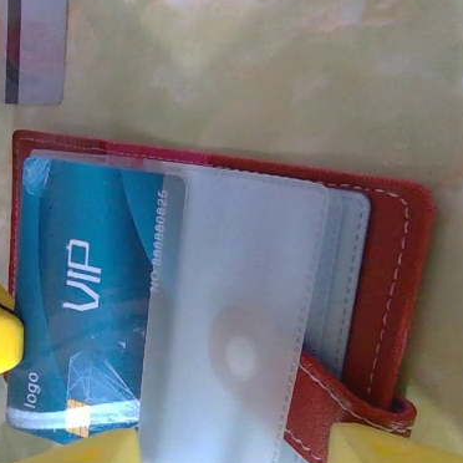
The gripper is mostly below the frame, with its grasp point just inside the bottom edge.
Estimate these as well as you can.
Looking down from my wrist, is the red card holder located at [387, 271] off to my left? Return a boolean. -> false
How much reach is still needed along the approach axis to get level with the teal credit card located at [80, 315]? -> Close to 5.2 cm.
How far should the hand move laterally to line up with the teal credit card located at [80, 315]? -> Approximately 4.4 cm to the left.
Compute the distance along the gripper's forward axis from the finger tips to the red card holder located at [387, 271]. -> I'd say 1.0 cm.
